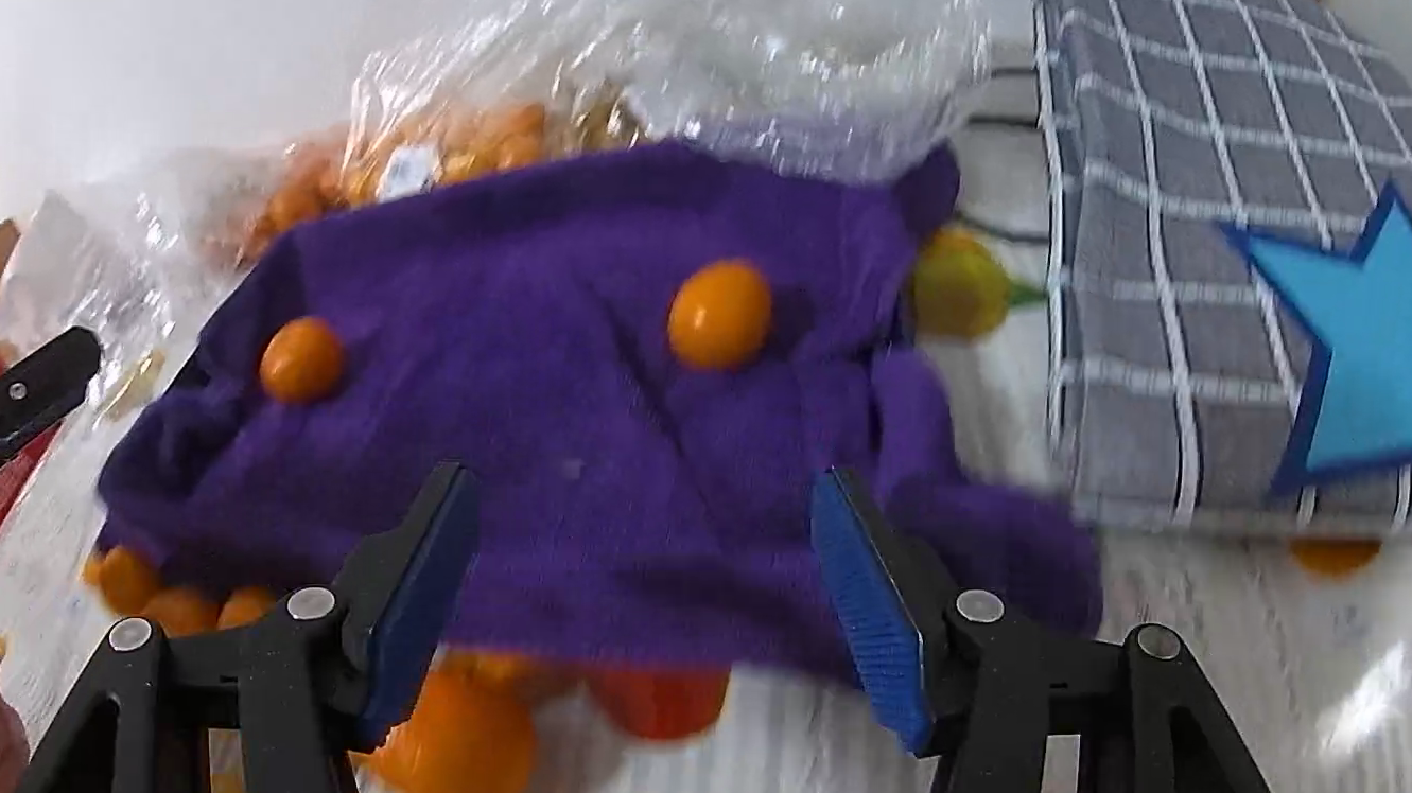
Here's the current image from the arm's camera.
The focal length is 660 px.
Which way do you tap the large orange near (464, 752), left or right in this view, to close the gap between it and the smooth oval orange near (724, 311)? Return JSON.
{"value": "right"}
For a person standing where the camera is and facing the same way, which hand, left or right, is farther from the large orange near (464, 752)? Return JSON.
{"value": "right"}
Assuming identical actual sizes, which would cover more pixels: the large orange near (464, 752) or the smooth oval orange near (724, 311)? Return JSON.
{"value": "the large orange"}
